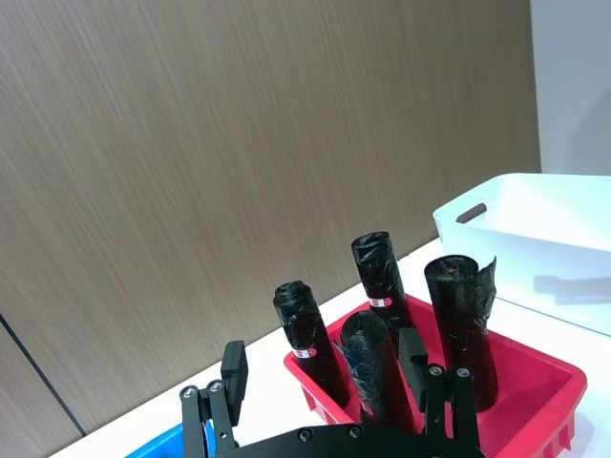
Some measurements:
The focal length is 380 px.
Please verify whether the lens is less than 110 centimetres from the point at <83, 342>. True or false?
True
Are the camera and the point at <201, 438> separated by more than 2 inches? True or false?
True
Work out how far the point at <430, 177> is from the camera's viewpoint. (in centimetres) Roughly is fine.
72 centimetres
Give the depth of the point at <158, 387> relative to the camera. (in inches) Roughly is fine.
22 inches
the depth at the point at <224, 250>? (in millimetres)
558 millimetres
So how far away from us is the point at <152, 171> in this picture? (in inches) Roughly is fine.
19 inches
